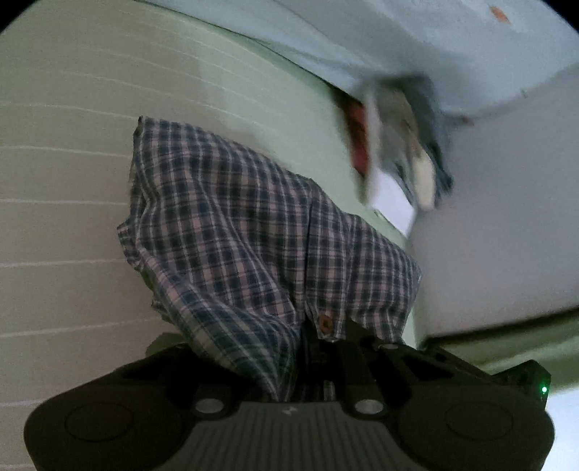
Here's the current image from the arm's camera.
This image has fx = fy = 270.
Point x=360, y=157 is farther from the camera than point x=142, y=313 by 35.5 cm.
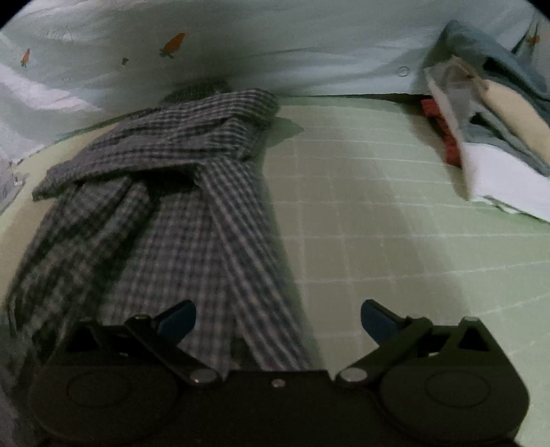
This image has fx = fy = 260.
Point x=440, y=92 is farther from the camera than point x=328, y=349 by 15.2 cm.
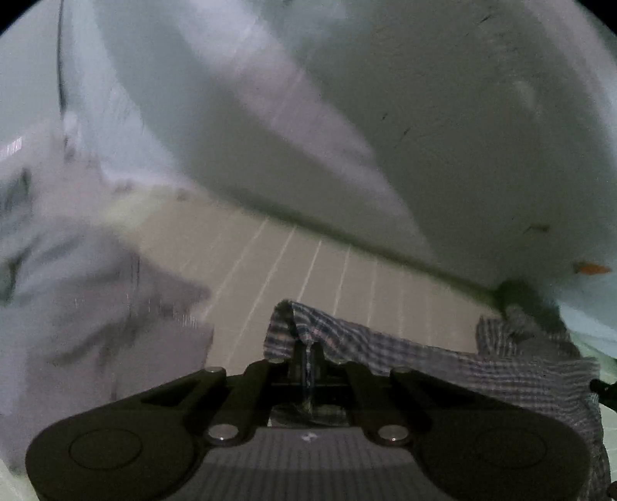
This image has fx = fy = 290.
Point x=81, y=175 is farther from the camera than point x=256, y=130 by 7.5 cm.
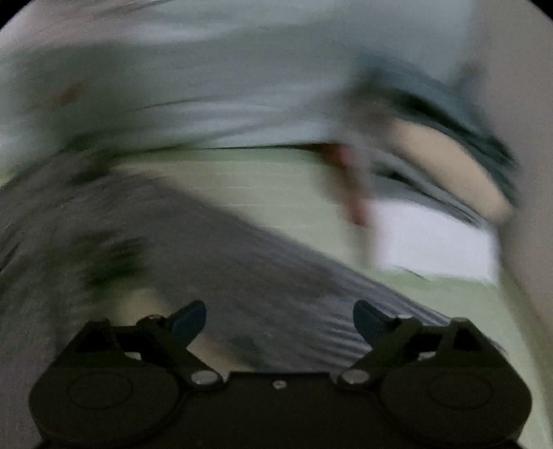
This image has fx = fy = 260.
Point x=185, y=140 is farther from the camera than point x=486, y=330 by 20.4 cm.
